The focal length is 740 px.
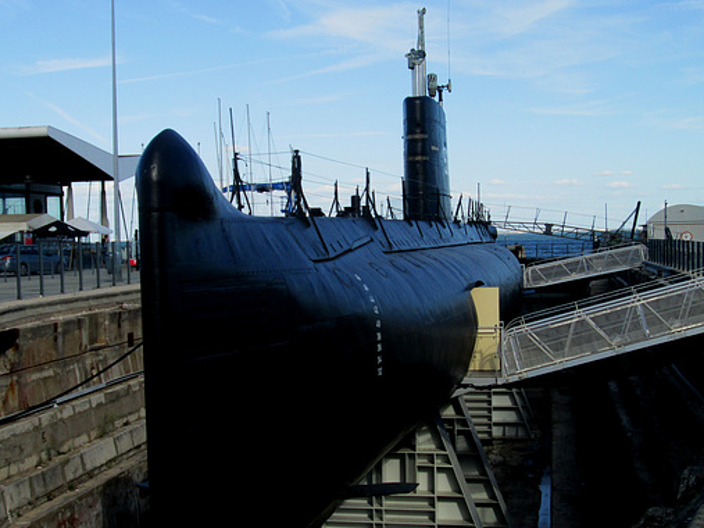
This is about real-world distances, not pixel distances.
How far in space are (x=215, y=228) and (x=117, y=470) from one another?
21.6ft

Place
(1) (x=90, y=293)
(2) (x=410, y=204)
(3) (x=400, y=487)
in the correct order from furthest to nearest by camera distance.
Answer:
(2) (x=410, y=204)
(1) (x=90, y=293)
(3) (x=400, y=487)

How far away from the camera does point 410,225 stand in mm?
15537

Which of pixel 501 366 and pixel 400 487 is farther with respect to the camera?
pixel 501 366

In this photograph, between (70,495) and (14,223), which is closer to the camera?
(70,495)

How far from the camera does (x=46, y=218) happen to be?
74.4ft

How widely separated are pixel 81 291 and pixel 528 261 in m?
26.0

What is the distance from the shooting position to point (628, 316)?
1223 centimetres

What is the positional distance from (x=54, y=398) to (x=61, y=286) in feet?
10.5

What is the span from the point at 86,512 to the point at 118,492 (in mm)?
857

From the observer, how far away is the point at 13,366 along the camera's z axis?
11324 millimetres

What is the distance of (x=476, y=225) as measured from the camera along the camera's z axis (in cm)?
2715

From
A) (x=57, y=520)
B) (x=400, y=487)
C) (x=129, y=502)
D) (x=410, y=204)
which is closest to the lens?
(x=400, y=487)

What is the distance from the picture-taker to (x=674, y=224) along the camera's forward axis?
41.9m

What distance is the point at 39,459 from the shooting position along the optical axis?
10580 millimetres

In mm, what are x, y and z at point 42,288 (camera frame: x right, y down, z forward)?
(-5794, 456, 13762)

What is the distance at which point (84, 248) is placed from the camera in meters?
17.8

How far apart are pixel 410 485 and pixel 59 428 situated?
654 centimetres

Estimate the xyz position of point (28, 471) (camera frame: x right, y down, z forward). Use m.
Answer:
(-4.53, 2.91, 10.25)

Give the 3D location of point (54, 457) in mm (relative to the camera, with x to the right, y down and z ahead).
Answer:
(-4438, 2894, 10930)

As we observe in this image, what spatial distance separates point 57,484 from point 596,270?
2364 centimetres

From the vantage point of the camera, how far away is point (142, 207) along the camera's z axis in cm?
586

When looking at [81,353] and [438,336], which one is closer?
[438,336]
